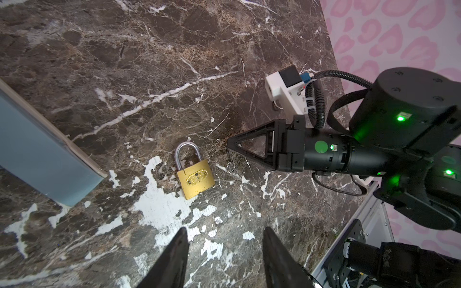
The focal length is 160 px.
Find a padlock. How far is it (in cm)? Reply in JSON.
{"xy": [196, 178], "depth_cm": 22.7}
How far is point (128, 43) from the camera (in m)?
0.220
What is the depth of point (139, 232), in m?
0.200
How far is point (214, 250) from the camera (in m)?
0.246
